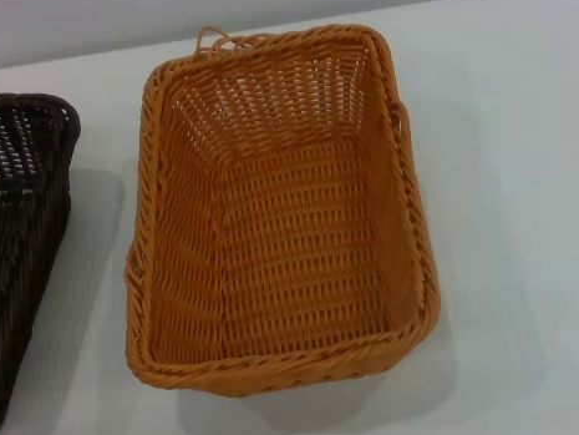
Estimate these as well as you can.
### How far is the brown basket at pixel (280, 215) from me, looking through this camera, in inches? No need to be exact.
Around 24 inches.

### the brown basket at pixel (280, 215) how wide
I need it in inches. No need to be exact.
Around 8 inches.

